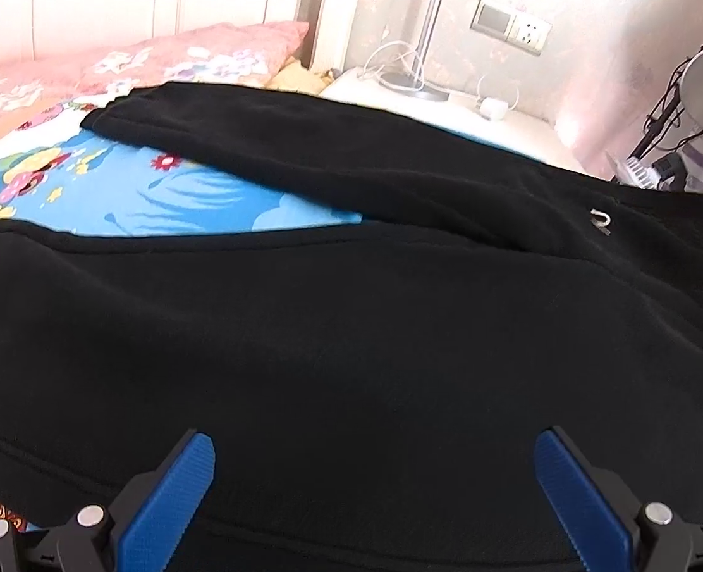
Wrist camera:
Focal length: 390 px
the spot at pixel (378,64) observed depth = 29.8 in
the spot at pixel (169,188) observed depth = 10.2 in
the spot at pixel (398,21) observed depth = 29.1 in
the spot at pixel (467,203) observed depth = 9.6 in
